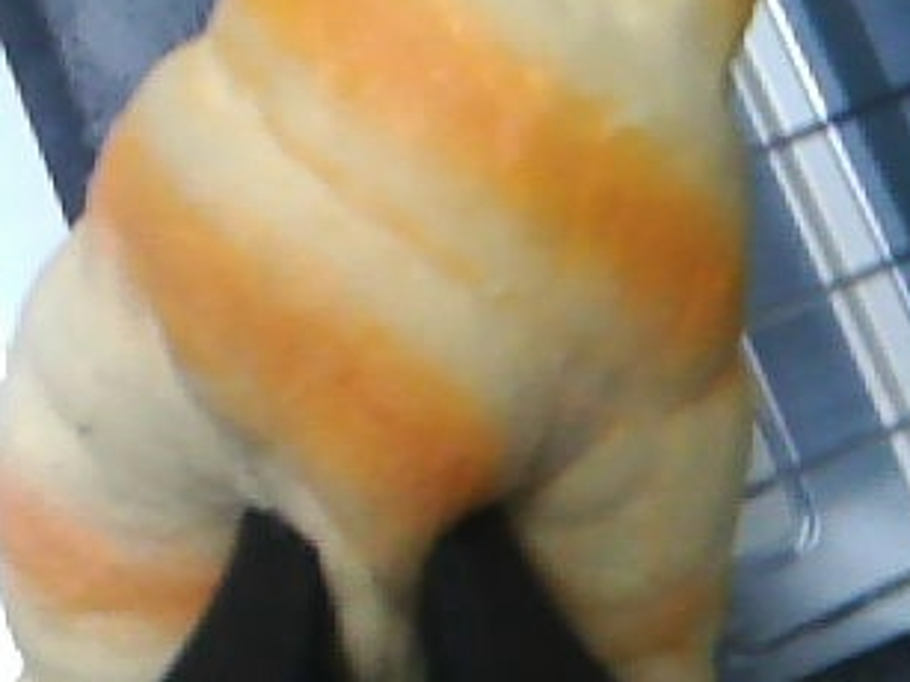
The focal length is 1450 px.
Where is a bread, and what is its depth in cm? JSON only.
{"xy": [398, 268], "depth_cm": 10.0}
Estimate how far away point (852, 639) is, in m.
0.250
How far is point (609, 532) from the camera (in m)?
0.113
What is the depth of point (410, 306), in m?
0.100
